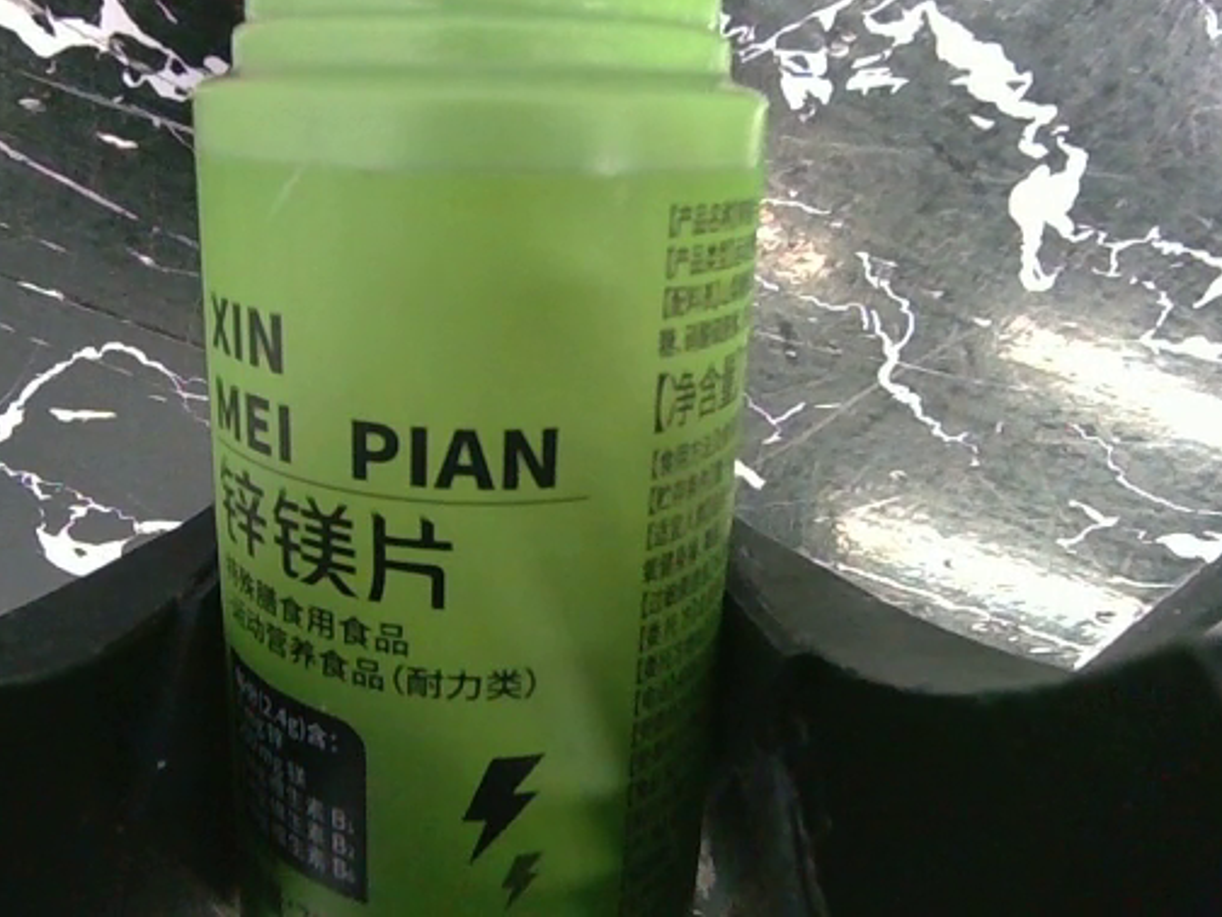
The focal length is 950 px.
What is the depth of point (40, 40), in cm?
12.4
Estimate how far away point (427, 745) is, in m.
0.07
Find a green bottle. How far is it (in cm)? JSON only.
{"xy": [478, 139], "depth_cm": 6.2}
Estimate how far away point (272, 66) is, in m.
0.07
